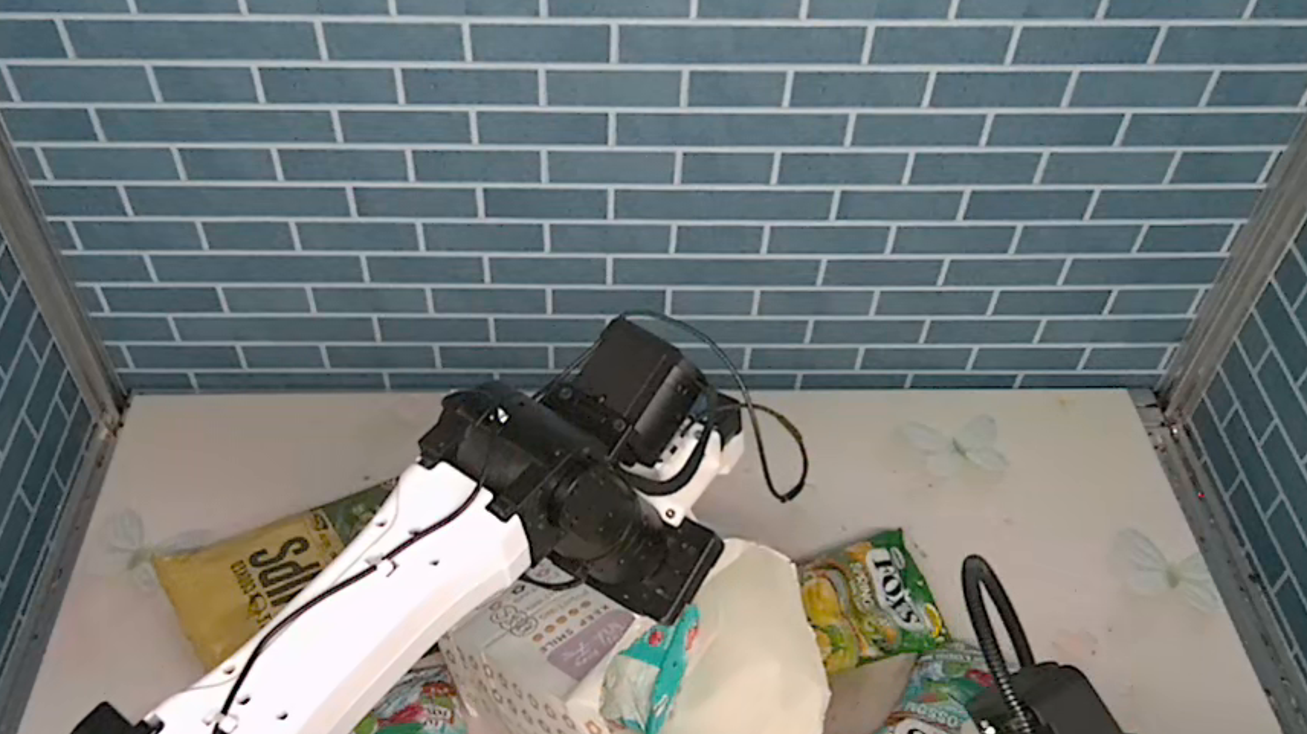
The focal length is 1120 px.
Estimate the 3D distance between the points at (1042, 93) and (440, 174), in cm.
54.7
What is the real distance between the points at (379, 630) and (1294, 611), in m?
0.961
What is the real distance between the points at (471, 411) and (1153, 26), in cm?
75.4
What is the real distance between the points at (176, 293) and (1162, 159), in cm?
98.6
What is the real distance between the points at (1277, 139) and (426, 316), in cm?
83.5
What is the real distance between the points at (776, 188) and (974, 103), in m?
0.188
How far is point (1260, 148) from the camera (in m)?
1.046
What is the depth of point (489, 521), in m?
0.516
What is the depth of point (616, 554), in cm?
64.9
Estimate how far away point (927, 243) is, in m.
1.118
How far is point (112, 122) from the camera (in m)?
1.020
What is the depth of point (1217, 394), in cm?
121.6
